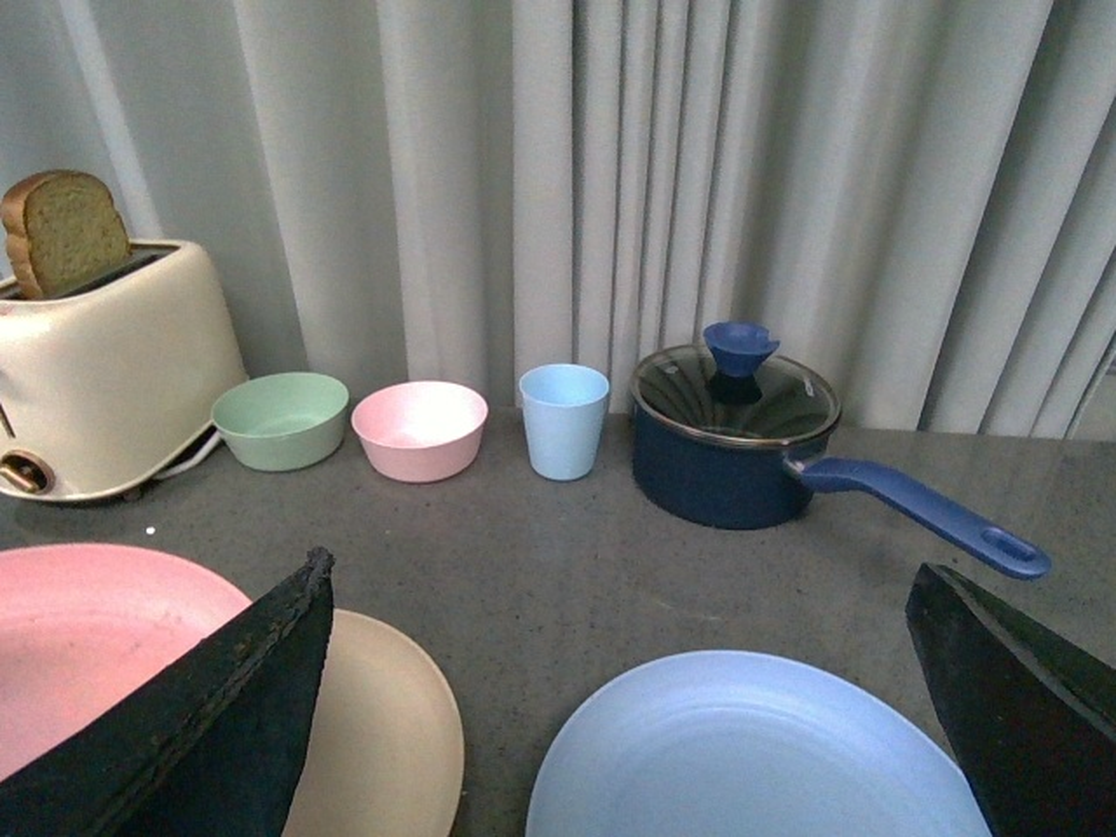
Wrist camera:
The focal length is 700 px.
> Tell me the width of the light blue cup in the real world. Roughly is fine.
approximately 6 cm
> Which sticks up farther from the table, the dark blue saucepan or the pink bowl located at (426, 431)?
the dark blue saucepan
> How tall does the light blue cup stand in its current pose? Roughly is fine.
approximately 8 cm
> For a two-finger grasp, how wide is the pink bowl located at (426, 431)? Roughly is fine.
approximately 11 cm
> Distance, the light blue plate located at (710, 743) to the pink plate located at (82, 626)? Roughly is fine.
approximately 33 cm
